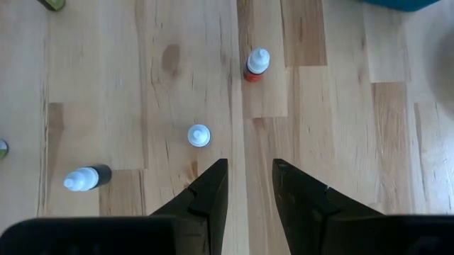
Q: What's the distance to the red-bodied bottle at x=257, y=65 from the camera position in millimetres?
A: 185
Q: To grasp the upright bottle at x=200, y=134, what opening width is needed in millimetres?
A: 18
